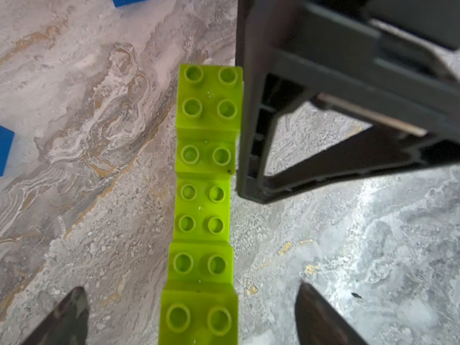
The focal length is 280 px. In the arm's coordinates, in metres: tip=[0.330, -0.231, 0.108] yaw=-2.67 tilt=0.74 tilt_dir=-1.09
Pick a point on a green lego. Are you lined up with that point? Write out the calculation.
Green lego: pixel (205, 217)
Where the gripper would land if it went straight down: (193, 282)
Offset right in the image ≈ 0.005 m
Offset up in the image ≈ 0.025 m
Image right, in the arm's axes = (cos(yaw), sin(yaw)) = (cos(-2.67), sin(-2.67)) = (-0.891, -0.454)
Image up, in the arm's axes = (-sin(yaw), cos(yaw)) = (0.454, -0.891)
Move = offset right * image right + offset up * image up = 0.005 * (-0.891, -0.454) + 0.025 * (0.454, -0.891) = (0.007, -0.025) m
New position = tip + move = (0.330, -0.231) + (0.007, -0.025) = (0.337, -0.256) m
Distance to move = sqrt(0.007^2 + (-0.025)^2) = 0.026 m
Lined up (within 0.02 m)? 0.026 >= 0.02, so no
